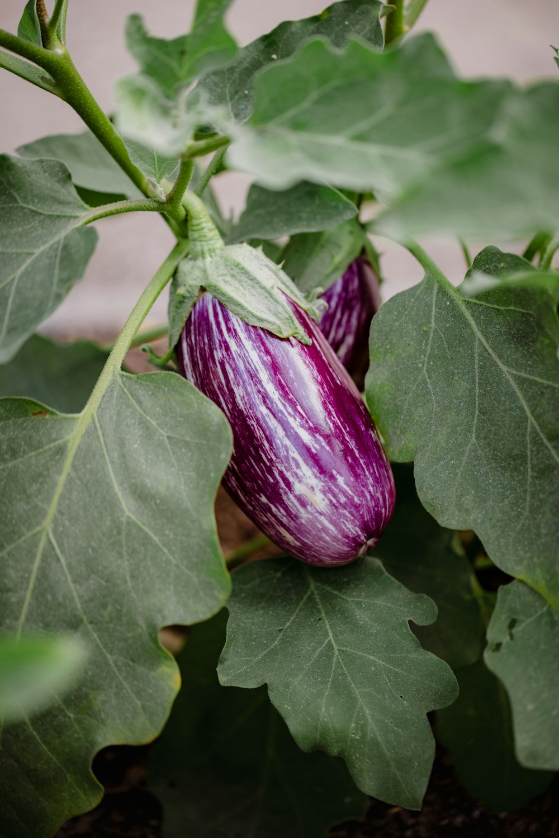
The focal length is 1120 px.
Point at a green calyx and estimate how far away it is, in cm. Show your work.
Pixel: (239, 289)
Edges: (175, 274), (322, 309)
Size in pixels = √((322 − 175)² + (309 − 274)²) = 151 px
Physical size ≈ 6.8 cm
Depth = focal length × physical size / size in pixels = 1120 × 6.8 / 151 = 50.4 cm
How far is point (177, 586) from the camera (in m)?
0.46
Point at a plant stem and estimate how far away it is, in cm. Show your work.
Pixel: (122, 209)
Edges: (80, 218), (164, 204)
Size in pixels = √((164 − 80)² + (218 − 204)²) = 85 px
Physical size ≈ 3.9 cm
Depth = focal length × physical size / size in pixels = 1120 × 3.9 / 85 = 51.4 cm
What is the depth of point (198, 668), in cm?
65.1
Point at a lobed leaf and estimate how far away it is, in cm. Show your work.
Pixel: (360, 117)
Edges: (222, 130), (506, 97)
Size in pixels = √((506 − 222)² + (130 − 97)²) = 286 px
Physical size ≈ 9.6 cm
Depth = focal length × physical size / size in pixels = 1120 × 9.6 / 286 = 37.6 cm
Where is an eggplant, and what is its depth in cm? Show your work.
Pixel: (292, 432)
Edges: (206, 292), (362, 553)
Size in pixels = √((362 − 206)² + (553 − 292)²) = 304 px
Physical size ≈ 13.4 cm
Depth = focal length × physical size / size in pixels = 1120 × 13.4 / 304 = 49.4 cm
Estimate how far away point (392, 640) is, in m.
0.51
